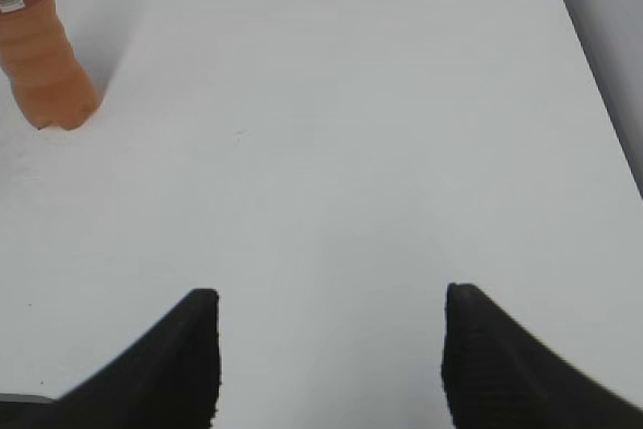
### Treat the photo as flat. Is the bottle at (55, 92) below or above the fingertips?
above

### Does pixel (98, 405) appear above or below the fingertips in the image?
below

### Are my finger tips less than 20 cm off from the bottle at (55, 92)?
no

